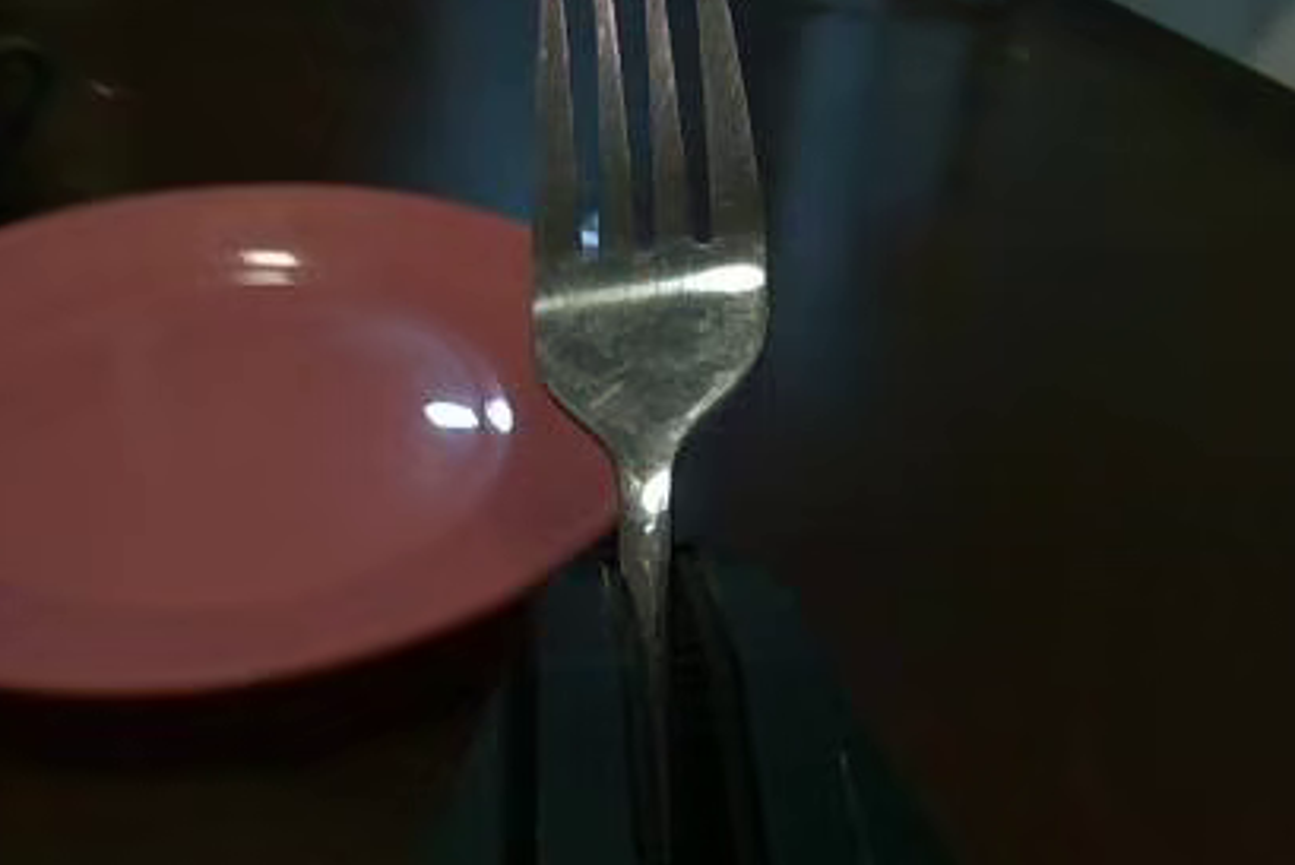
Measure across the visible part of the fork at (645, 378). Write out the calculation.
Real span ≈ 1.9 cm
Opposite edges: (543, 378), (742, 378)
Span in pixels = 742 - 543 = 199 px
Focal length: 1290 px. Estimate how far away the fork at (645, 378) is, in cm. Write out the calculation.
Depth = focal length * real span / span in pixels = 1290 * 1.9 / 199 = 12.3 cm
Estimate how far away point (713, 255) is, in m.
0.127
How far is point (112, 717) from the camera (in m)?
0.228
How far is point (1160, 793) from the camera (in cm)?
22.5
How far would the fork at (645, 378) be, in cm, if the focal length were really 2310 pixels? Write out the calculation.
Depth = focal length * real span / span in pixels = 2310 * 1.9 / 199 = 22.1 cm
